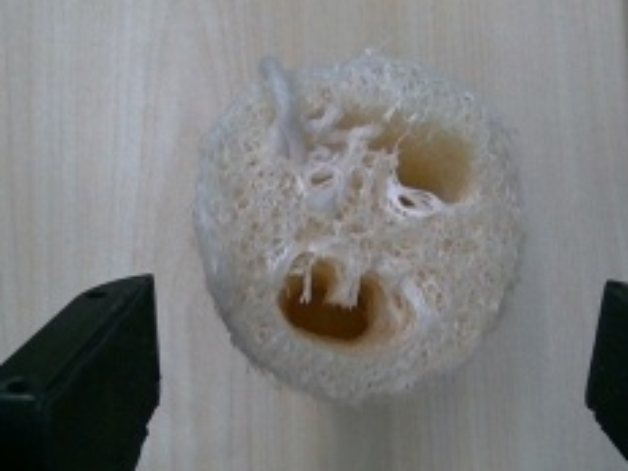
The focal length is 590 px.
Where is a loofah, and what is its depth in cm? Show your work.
Pixel: (358, 231)
Opposite edges: (344, 62), (372, 397)
Apparent size = √((372 − 344)² + (397 − 62)²) = 336 px
True size ≈ 5.8 cm
Depth = focal length × true size ÷ apparent size = 590 × 5.8 ÷ 336 = 10.2 cm
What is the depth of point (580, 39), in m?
0.18
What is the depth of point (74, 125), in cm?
18.5
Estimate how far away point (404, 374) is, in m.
0.10
